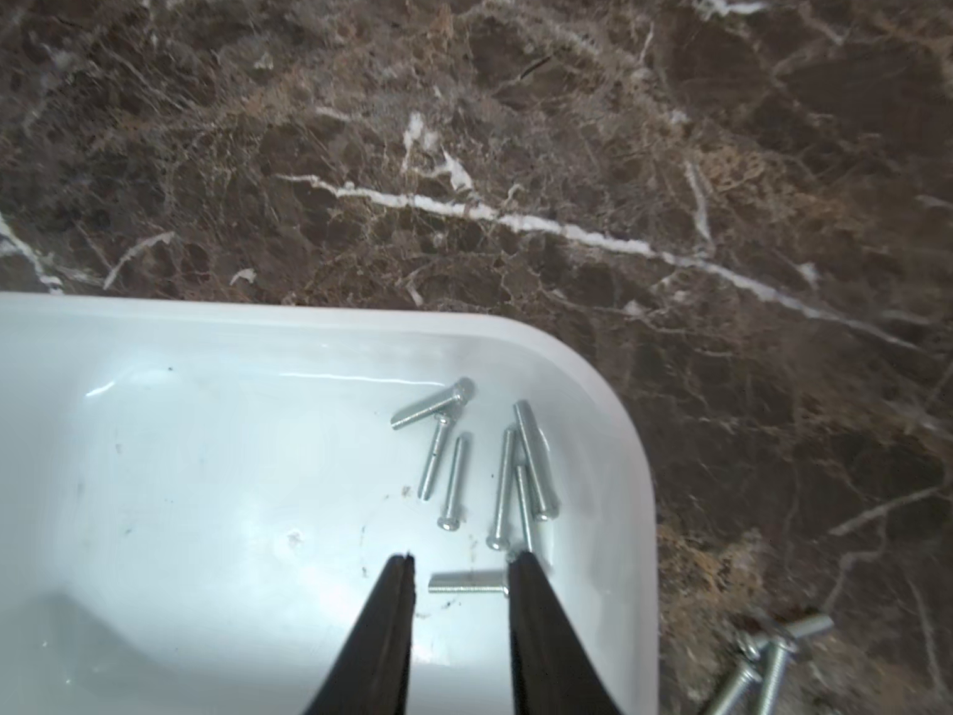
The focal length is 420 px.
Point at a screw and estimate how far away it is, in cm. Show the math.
Pixel: (453, 396)
Edges: (392, 428), (473, 385)
Apparent span = √((473 − 392)² + (428 − 385)²) = 92 px
True span ≈ 3.8 cm
Depth = focal length × true span ÷ apparent span = 420 × 3.8 ÷ 92 = 17.3 cm
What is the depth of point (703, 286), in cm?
17.7
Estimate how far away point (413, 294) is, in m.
0.189
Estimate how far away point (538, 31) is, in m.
0.198
